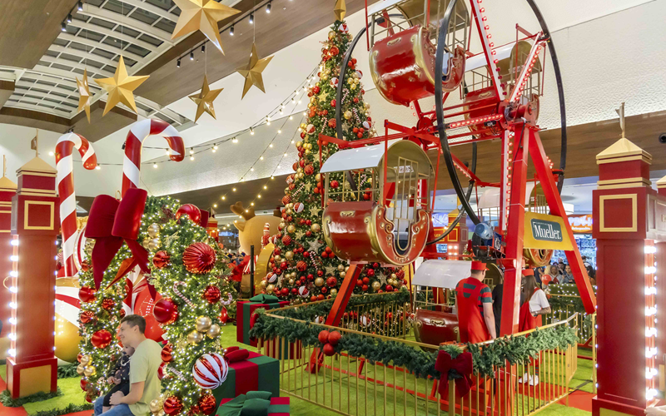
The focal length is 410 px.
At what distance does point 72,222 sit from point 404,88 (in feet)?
15.2

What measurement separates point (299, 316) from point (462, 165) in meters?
2.89

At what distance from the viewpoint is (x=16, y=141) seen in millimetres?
16156

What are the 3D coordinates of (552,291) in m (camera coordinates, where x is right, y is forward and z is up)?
(4.02, 7.61, -1.53)

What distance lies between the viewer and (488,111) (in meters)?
4.91

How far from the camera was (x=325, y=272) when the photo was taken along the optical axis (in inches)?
265

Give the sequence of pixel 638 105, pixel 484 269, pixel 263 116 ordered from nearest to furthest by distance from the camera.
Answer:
pixel 484 269
pixel 638 105
pixel 263 116

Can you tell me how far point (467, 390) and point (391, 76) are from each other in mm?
2951

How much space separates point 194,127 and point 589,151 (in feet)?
43.3

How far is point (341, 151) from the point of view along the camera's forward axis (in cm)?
438

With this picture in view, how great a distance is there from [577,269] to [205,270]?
4529 millimetres

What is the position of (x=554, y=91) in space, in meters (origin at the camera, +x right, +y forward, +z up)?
(4.04, 7.56, 2.12)

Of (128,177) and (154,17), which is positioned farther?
(154,17)

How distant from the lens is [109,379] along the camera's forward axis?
110 inches

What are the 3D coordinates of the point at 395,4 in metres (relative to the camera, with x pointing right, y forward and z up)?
(0.62, 4.13, 2.03)

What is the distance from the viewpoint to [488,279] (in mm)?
5992

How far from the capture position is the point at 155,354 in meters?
2.77

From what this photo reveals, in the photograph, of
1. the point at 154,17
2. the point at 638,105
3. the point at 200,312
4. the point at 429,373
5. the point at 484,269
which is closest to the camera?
the point at 200,312

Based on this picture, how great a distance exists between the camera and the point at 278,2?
7777 millimetres

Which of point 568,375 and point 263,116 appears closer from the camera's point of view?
point 568,375

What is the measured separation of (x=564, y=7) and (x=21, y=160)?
18758 mm

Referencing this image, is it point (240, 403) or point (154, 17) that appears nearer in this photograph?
point (240, 403)

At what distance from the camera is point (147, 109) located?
52.7ft
